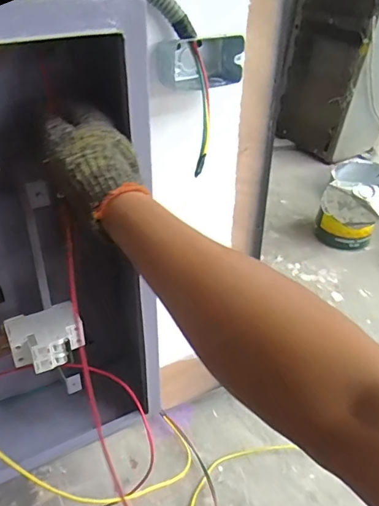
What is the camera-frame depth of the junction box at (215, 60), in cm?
52.1
